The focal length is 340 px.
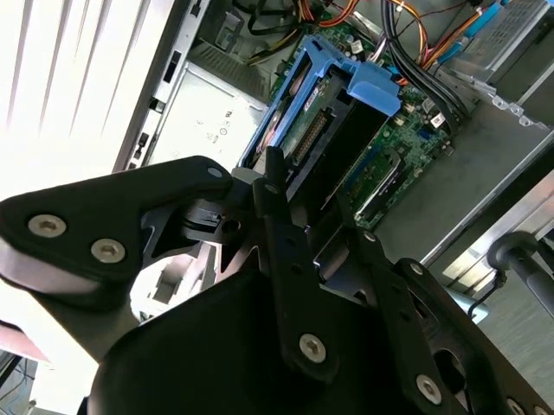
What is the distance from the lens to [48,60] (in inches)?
16.87

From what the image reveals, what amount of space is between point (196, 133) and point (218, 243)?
0.23 m

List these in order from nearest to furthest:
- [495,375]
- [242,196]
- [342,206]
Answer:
[495,375], [242,196], [342,206]

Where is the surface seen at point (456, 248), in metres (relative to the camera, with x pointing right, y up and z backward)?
(0.194, -0.046, -0.367)

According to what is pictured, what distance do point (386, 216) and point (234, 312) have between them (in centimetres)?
48.6

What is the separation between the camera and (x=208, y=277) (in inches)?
19.57

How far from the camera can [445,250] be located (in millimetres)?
371

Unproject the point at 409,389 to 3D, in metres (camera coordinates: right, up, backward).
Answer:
(0.026, -0.036, -0.066)

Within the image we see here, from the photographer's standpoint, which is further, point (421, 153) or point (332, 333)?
point (421, 153)

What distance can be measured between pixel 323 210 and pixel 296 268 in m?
0.06

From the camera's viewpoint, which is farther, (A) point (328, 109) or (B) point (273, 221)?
(A) point (328, 109)

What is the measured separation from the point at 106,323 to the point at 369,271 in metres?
0.07

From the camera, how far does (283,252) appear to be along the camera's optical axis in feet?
0.28

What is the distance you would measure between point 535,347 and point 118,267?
268.2cm

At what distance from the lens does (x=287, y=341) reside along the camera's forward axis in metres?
0.06

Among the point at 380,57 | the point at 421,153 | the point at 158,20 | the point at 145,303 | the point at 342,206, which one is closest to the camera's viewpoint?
the point at 342,206

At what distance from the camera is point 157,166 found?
0.326 feet

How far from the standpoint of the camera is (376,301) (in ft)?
0.29

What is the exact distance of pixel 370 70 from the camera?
0.12 metres

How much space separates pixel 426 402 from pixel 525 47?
50.4 centimetres

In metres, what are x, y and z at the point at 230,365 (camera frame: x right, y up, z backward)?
(-0.008, -0.030, -0.063)

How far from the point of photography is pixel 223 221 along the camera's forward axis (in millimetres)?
110

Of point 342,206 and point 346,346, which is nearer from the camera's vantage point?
point 346,346
